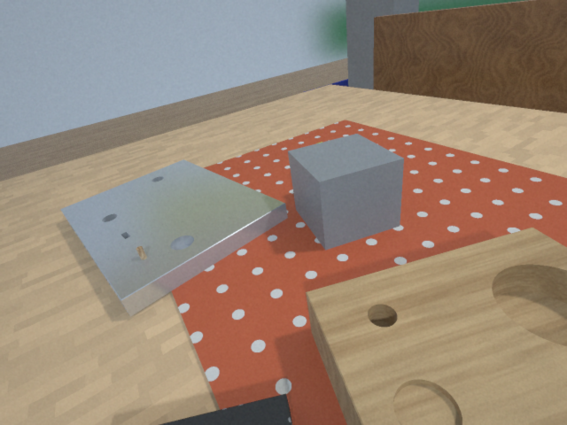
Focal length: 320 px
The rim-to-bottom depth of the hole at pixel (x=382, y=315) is 12 mm.
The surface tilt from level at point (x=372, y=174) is 90 degrees.
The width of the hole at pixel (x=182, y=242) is 18 mm.
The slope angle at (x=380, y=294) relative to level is 0 degrees.
